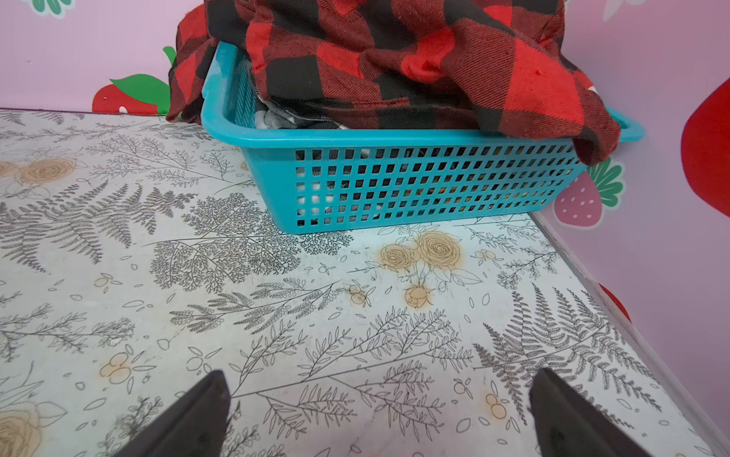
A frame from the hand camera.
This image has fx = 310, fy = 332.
Need to know if the teal basket located at column 420, row 183 is further from the camera than the surface at column 134, row 98. no
Need to know if the surface at column 131, row 96 is further from the camera than the surface at column 71, row 253. yes
Need to know if the surface at column 115, row 88 is further from the camera than the surface at column 115, row 414. yes
Tell me the distance between the camera and the surface at column 616, row 136. Give it in cm. Number only. 19.9
Give the 3D distance separating the teal basket located at column 420, row 183 and the surface at column 616, row 136. Give it in cm. Number only. 13.7
Give me the range from the camera to the surface at column 592, row 136. Give it in cm. Number only. 18.6
